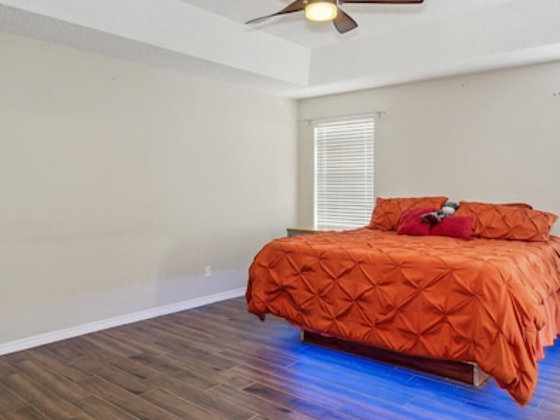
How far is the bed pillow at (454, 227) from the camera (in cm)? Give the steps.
Edge pixels: (430, 227), (472, 230)
Actual span ≈ 38.2 cm
Span in pixels = √((472 - 430)² + (230 - 227)²) = 42 px
Focal length ≈ 460 px
Depth = focal length · actual span / span in pixels = 460 · 38.2 / 42 = 418.4 cm
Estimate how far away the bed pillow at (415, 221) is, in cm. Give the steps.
Edge pixels: (396, 224), (433, 224)
Actual span ≈ 34.7 cm
Span in pixels = 433 - 396 = 37 px
Depth = focal length · actual span / span in pixels = 460 · 34.7 / 37 = 431.4 cm
